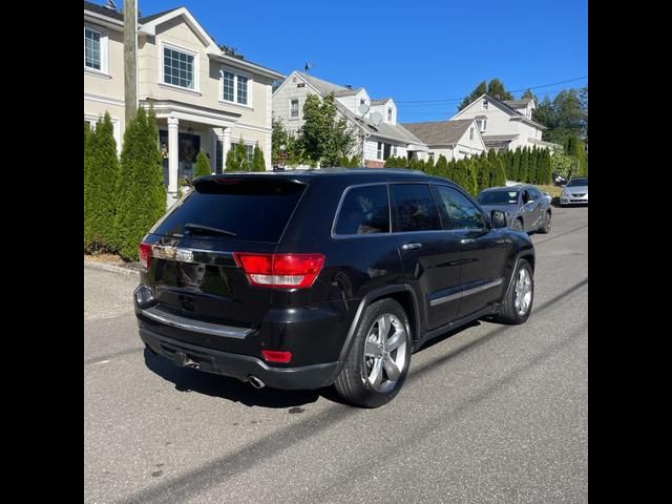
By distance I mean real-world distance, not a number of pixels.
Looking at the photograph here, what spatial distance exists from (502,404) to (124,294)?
5.92 m

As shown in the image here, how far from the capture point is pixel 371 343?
13.4 ft

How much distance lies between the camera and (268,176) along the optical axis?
156 inches

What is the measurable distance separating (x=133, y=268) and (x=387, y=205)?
259 inches

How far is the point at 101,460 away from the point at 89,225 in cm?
774

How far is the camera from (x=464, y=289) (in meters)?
5.18

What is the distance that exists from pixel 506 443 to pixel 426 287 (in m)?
1.46

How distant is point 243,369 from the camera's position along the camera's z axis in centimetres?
358

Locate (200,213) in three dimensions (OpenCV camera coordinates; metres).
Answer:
(-1.01, -0.29, 4.08)

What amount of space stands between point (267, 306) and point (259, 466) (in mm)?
962

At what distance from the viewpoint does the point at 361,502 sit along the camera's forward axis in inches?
113

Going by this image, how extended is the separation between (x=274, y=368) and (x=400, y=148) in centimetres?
4063

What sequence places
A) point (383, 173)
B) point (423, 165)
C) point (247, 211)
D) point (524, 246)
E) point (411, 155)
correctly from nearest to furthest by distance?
1. point (247, 211)
2. point (383, 173)
3. point (524, 246)
4. point (423, 165)
5. point (411, 155)

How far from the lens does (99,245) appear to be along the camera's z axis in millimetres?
10516

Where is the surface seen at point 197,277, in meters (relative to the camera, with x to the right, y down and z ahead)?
(-0.96, 0.18, 3.81)

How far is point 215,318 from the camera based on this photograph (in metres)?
3.73

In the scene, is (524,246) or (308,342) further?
(524,246)

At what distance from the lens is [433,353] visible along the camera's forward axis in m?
5.40

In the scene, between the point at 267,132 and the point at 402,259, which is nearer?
the point at 402,259

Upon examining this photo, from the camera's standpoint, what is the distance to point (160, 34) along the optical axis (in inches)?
831

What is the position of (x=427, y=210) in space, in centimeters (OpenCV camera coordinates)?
(83, -37, 493)

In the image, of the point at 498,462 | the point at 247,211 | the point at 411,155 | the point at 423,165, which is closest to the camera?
the point at 498,462
